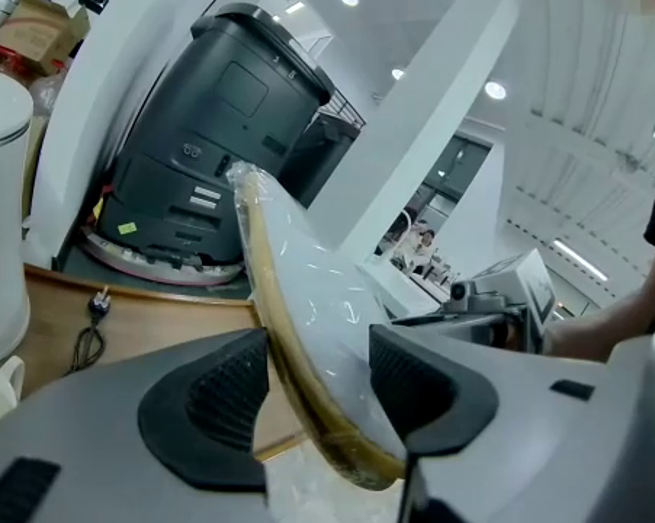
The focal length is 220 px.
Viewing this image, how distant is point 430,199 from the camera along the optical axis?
227.14 inches

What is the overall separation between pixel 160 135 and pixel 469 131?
23.074ft

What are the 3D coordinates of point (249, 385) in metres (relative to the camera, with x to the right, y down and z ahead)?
(-0.032, 0.052, 0.083)

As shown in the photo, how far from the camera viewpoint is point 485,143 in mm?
4757

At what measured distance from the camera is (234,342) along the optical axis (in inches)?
3.18

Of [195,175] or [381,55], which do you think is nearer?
[195,175]

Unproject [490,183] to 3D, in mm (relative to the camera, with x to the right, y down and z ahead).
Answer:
(4210, -1853, 4627)

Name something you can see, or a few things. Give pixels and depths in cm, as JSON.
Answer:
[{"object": "slippers", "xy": [294, 295], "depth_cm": 10.7}]

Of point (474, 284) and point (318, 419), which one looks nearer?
point (318, 419)

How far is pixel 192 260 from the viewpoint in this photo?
82.5 centimetres

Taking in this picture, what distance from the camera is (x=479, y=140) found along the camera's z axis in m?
4.79

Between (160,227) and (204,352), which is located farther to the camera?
(160,227)

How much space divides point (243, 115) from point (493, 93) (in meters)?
5.48

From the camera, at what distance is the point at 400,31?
3.08 metres

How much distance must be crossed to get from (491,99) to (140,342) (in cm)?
627.3

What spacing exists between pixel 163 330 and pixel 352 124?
1.16 meters

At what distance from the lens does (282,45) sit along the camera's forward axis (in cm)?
46.8

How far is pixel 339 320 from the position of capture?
113 mm
